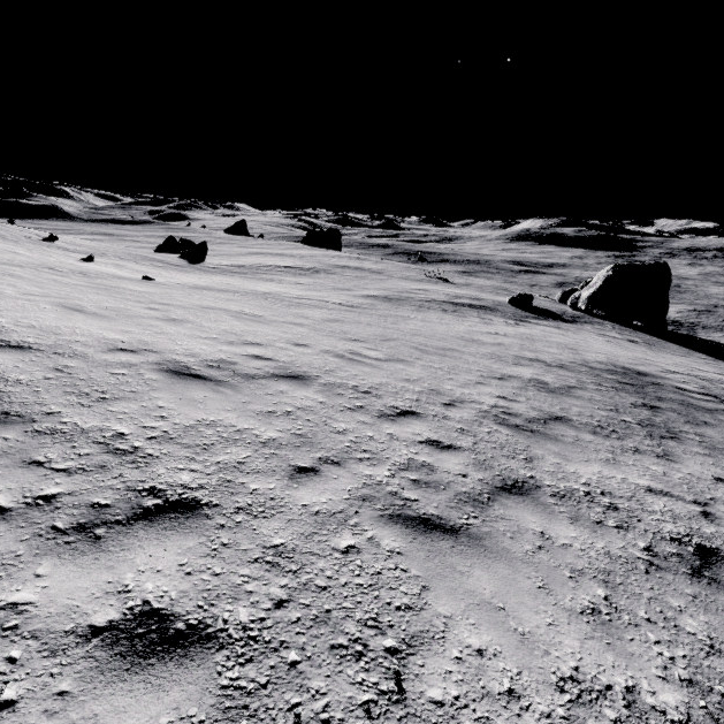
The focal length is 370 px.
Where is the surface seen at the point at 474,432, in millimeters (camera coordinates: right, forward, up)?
(1951, 6364, -1216)

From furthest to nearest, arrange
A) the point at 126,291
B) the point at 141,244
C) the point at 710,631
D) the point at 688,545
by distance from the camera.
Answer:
the point at 141,244
the point at 126,291
the point at 688,545
the point at 710,631

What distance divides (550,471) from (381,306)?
18.1 meters

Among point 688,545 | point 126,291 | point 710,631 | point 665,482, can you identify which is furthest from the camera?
point 126,291

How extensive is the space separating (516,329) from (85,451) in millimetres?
21527

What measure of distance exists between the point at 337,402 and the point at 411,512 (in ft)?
8.89

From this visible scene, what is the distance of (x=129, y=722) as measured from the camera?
1.72m

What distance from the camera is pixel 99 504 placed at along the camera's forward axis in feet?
9.39

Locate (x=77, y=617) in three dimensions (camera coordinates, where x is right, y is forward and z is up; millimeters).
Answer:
(-1610, 2077, -1448)

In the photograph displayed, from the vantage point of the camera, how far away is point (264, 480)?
12.1 ft

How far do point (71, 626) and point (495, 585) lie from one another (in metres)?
2.99

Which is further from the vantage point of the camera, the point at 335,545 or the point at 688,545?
the point at 688,545

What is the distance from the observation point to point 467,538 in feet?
11.9

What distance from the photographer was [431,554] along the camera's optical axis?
3.29 metres

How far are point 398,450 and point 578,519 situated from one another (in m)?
2.31

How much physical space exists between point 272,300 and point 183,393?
1356 centimetres

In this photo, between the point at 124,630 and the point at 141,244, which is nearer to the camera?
the point at 124,630

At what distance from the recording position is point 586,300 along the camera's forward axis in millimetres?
36655

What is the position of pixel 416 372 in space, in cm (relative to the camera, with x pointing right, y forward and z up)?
(139, 948, -27)

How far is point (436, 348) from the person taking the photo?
13.4m

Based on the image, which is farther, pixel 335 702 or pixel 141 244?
pixel 141 244

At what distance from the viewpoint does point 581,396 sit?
1068cm

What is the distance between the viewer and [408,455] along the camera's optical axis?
501 centimetres
